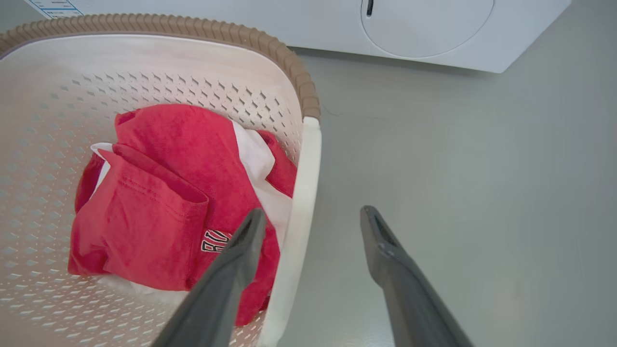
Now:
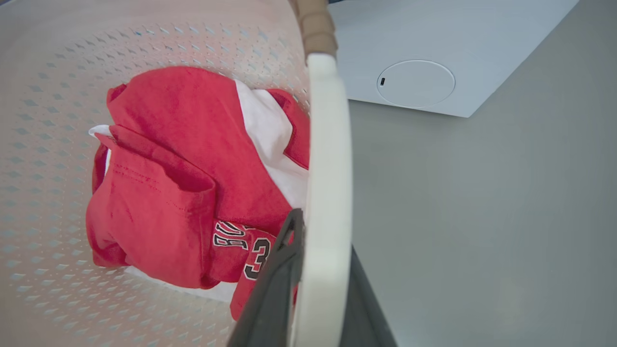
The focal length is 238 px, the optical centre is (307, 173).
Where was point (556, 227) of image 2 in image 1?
[550, 214]
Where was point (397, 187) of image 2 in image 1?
[377, 177]
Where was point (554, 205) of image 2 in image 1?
[547, 190]
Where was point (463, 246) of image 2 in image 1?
[453, 240]
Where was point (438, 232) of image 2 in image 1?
[425, 226]
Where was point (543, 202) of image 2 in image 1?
[536, 187]
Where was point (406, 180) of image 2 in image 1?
[387, 168]
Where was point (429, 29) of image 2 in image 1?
out of view
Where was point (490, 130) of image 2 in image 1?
[477, 109]
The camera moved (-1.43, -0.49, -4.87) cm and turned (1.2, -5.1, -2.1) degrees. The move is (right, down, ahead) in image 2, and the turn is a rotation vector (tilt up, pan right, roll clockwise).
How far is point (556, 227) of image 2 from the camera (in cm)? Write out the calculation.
Same point in image 1: (550, 214)
Lens distortion: too large to triangulate
Estimated depth: about 26.6 cm
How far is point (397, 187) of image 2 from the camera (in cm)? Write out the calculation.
Same point in image 1: (377, 177)
Lens distortion: small
Without the rotation = (377, 177) rotated by (-1.2, 5.1, 2.1) degrees = (400, 185)
Disparity in x = 400 - 397 = 3 px, too small to triangulate
Estimated depth: about 31.2 cm
